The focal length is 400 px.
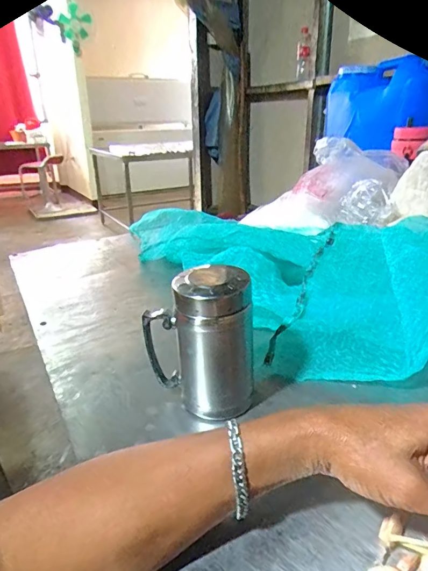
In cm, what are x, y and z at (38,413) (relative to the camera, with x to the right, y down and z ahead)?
(-64.2, 46.8, 146.6)

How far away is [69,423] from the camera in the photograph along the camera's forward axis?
1.352 feet

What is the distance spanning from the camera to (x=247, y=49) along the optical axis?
1.804 metres

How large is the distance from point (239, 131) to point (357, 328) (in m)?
1.668

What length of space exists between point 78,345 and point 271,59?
1.685 m

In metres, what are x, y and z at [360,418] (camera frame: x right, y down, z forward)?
(0.101, 0.091, 0.275)

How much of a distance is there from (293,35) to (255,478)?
1871 mm

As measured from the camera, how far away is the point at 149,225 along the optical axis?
3.005ft

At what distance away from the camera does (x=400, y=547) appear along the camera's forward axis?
278 millimetres

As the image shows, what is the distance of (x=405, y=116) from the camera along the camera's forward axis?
1.049 metres

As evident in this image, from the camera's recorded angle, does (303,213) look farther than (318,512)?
Yes

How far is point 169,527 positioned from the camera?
0.849 ft

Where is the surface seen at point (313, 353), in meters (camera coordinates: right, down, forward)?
(0.118, 0.080, 0.471)

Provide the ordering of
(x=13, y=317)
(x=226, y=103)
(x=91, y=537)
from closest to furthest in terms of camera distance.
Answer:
(x=91, y=537) → (x=226, y=103) → (x=13, y=317)

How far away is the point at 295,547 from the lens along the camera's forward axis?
11.27 inches

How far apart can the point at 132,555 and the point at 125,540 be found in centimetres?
1.2

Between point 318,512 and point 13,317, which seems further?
point 13,317

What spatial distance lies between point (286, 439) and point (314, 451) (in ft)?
0.064

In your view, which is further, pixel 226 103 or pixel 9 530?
pixel 226 103

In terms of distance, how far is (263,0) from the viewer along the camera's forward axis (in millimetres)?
1686

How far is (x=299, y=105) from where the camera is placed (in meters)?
1.582

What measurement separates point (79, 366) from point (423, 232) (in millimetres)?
508

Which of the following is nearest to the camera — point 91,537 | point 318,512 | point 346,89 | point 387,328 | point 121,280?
point 91,537
